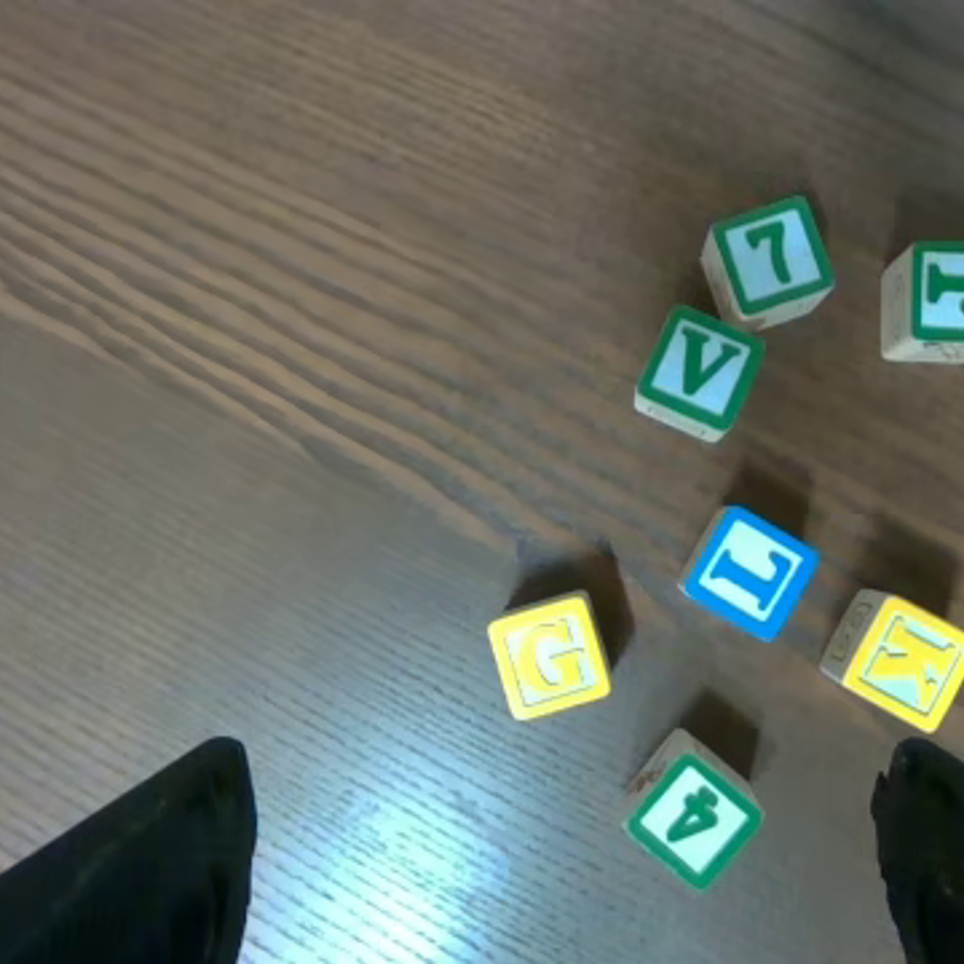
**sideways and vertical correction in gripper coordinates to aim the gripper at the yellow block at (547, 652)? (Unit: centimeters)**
Move the gripper 0.2 cm left and 8.4 cm down.

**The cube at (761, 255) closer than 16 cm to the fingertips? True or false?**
false

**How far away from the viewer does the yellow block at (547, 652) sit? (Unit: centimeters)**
I'd estimate 25.5 cm.

